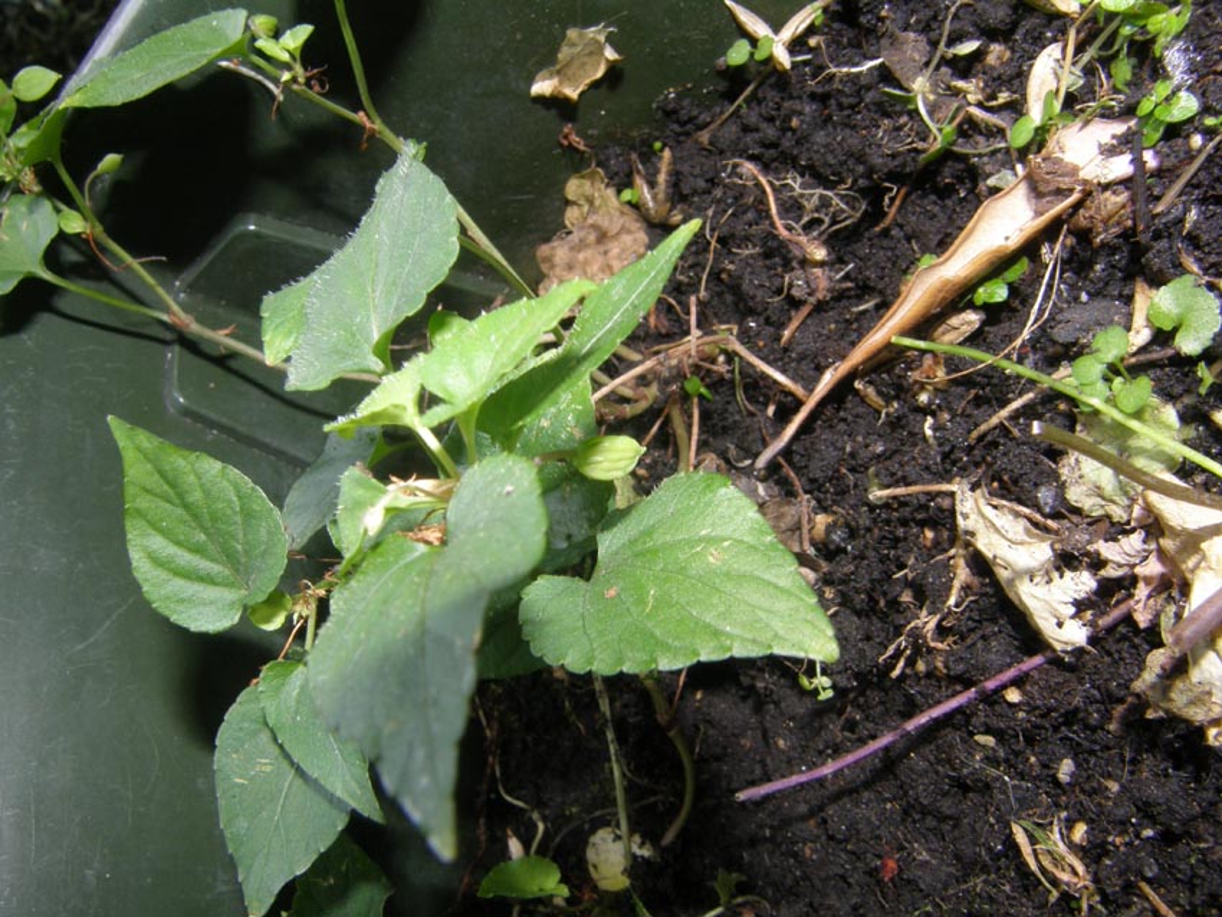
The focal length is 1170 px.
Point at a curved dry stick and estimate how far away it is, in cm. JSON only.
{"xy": [982, 246], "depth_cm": 17.0}
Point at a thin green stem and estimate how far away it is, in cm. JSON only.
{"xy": [616, 768], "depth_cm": 18.1}
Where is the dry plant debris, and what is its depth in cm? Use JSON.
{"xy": [577, 65], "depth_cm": 19.5}
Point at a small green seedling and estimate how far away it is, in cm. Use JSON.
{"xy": [1112, 372], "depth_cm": 16.2}
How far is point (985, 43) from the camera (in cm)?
18.0
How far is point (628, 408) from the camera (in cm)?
19.5
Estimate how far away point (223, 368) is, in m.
0.212
